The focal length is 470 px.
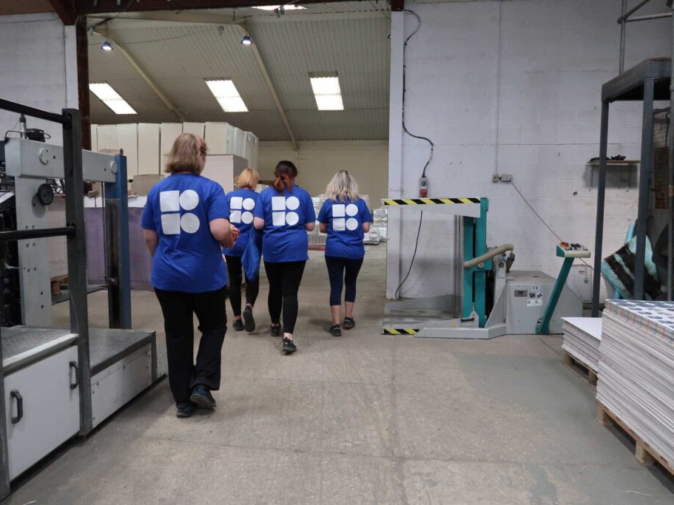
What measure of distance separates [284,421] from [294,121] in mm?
11246

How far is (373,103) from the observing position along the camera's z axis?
11.6m

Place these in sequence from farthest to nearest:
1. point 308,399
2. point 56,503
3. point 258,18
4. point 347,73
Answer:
point 347,73, point 258,18, point 308,399, point 56,503

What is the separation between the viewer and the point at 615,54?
5717 millimetres

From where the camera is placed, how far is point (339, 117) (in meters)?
12.6

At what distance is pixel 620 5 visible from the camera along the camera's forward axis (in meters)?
5.68

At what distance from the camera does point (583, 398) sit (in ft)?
10.2

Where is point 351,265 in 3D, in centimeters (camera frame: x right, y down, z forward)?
(14, 12, 437)

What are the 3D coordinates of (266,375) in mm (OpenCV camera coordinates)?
(-506, 888, 3375)

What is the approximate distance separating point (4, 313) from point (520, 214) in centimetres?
537

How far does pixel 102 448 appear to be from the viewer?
236 cm

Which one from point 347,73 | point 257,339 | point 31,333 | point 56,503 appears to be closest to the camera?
point 56,503

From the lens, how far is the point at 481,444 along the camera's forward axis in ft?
8.13

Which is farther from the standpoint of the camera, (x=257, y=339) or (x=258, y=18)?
(x=258, y=18)

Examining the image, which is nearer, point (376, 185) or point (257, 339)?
point (257, 339)

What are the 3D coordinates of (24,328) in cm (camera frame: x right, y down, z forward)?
(-167, 41, 247)

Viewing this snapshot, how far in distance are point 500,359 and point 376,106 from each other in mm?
9146

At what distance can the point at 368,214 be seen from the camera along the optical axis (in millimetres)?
4374

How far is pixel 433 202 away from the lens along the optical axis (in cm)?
441

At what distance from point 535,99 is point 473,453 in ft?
15.7

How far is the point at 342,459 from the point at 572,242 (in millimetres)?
4749

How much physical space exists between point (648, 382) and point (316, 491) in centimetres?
161

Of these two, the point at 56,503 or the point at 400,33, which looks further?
the point at 400,33
